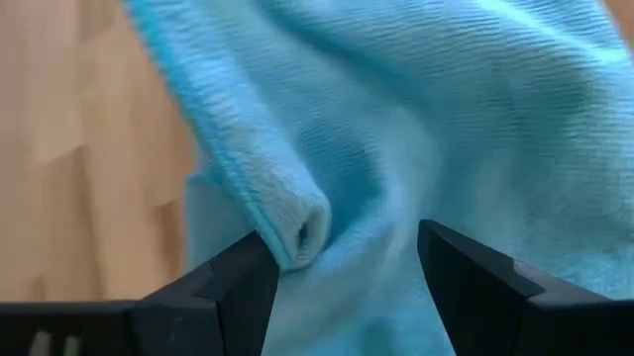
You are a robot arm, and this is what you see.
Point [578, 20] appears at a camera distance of 0.12 metres.
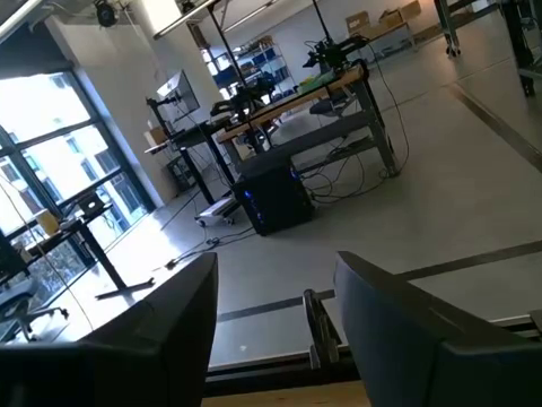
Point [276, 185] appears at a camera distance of 2.86 metres.
